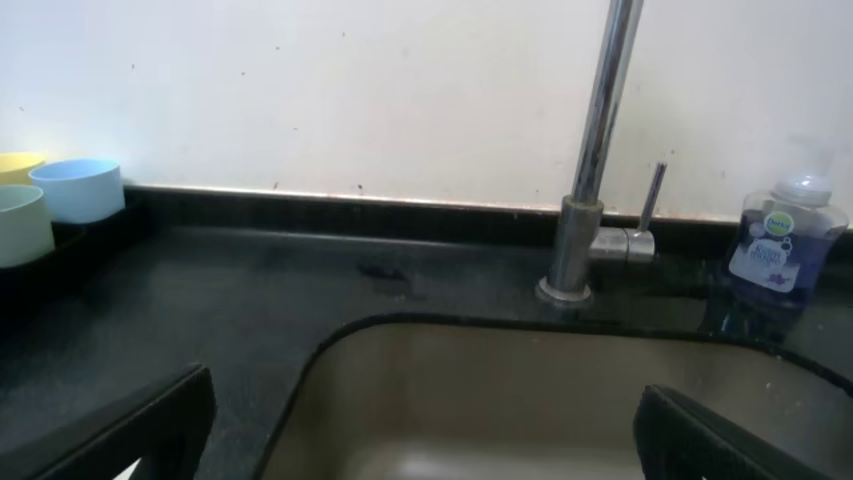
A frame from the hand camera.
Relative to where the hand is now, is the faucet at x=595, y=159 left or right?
right
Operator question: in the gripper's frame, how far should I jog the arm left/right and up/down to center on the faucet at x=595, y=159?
right: 14.0 cm and down: 3.6 cm
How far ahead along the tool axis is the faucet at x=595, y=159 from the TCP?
29.6 cm
